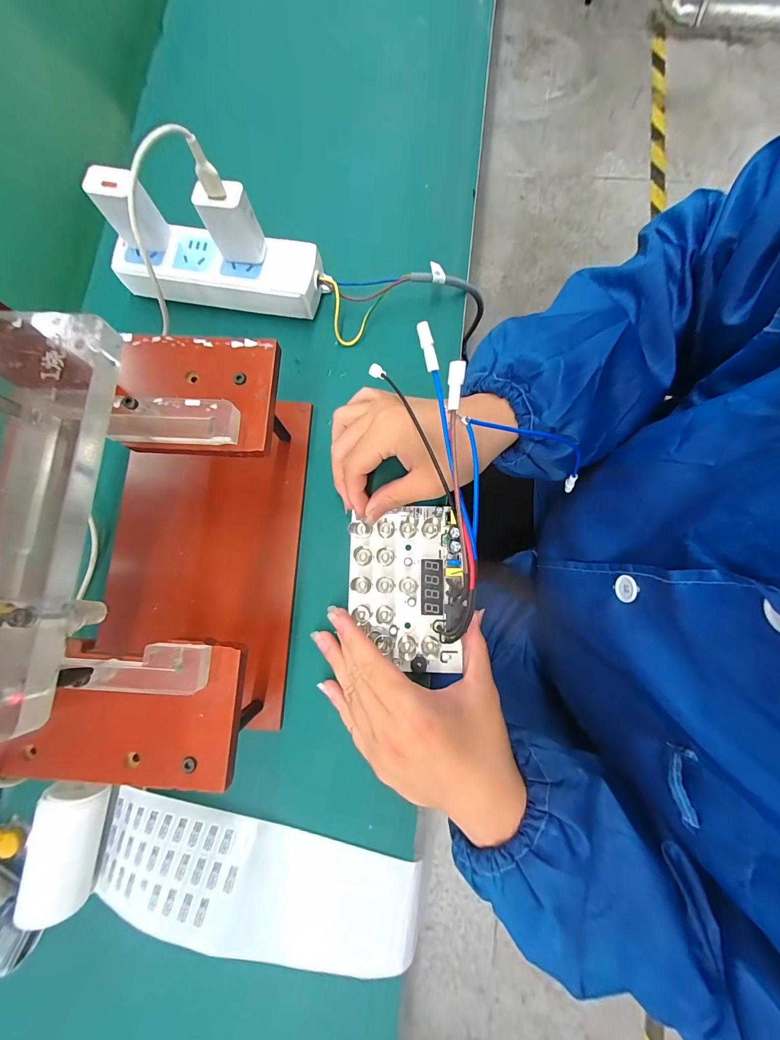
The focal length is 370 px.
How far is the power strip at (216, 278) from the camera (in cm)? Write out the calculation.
Edge pixels: (110, 262), (320, 289)
Real size ≈ 18.5 cm
Size in the image = √((320 − 110)² + (289 − 262)²) = 212 px
Depth = focal length × real size ÷ size in the image = 370 × 18.5 ÷ 212 = 32.3 cm
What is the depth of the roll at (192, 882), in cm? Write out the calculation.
Edge pixels: (25, 851), (418, 907)
Real size ≈ 26.7 cm
Size in the image = √((418 − 25)² + (907 − 851)²) = 397 px
Depth = focal length × real size ÷ size in the image = 370 × 26.7 ÷ 397 = 24.9 cm
